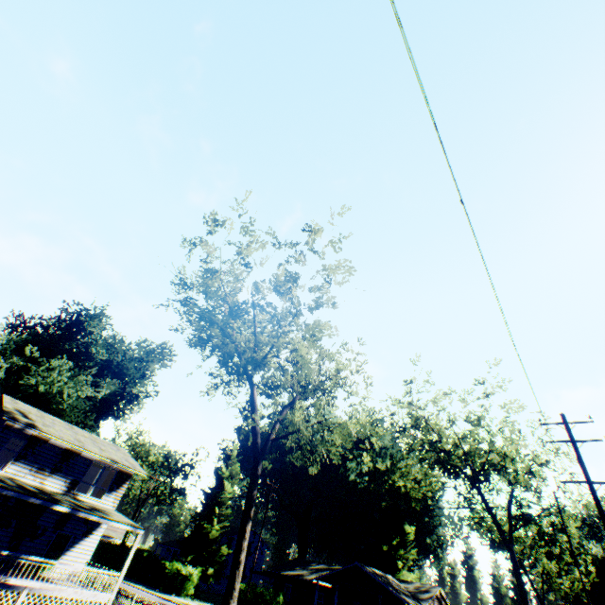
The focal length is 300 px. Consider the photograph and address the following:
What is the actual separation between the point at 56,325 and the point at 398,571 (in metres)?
66.6

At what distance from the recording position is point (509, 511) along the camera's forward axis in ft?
113

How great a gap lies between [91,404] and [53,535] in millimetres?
20524

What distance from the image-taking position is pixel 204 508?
45875mm

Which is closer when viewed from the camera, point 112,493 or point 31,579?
point 31,579

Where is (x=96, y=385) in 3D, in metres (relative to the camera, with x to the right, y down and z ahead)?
(-26.08, 10.49, 38.38)

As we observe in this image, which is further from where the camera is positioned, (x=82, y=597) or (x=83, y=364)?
(x=83, y=364)

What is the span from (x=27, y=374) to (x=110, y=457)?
74.4 ft

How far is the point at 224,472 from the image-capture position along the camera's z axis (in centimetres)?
4884

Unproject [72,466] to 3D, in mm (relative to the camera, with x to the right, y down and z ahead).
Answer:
(-17311, 12335, 22750)

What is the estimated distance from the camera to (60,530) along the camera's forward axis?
69.7 feet

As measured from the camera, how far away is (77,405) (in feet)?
121

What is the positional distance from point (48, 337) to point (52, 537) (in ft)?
118

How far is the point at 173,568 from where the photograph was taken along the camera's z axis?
38.0 metres

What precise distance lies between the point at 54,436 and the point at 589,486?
1216 inches

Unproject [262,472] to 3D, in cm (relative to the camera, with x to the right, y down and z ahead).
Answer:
(-859, 3629, 6469)

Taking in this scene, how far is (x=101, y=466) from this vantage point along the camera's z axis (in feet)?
89.4

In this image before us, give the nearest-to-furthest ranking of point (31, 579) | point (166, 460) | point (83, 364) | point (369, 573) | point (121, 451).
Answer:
point (31, 579)
point (121, 451)
point (369, 573)
point (83, 364)
point (166, 460)

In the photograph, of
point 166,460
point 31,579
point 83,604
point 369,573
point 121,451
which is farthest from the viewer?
point 166,460

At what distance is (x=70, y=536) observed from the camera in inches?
854

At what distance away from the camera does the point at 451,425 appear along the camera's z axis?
37.3 metres

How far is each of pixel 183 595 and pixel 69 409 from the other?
25.2 meters

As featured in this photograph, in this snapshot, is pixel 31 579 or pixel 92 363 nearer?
pixel 31 579
